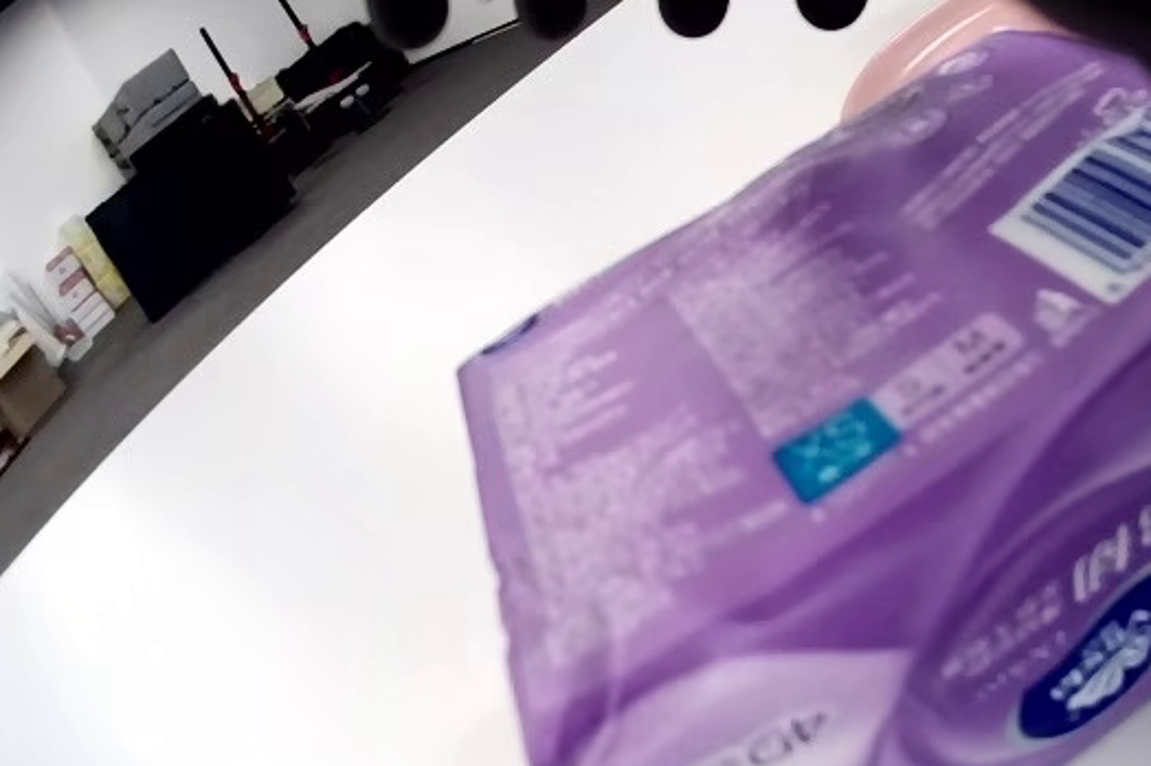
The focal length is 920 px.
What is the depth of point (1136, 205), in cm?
9.4
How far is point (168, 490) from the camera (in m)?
0.374
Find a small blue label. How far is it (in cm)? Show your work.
Location: (848, 440)
Edges: (789, 480), (880, 415)
Size in pixels = √((880 - 789)² + (480 - 415)²) = 112 px
Physical size ≈ 1.1 cm
Distance from the camera = focal length × physical size / size in pixels = 920 × 1.1 / 112 = 9.0 cm
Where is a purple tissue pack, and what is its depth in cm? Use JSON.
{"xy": [899, 468], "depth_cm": 8.3}
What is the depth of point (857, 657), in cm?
7.6
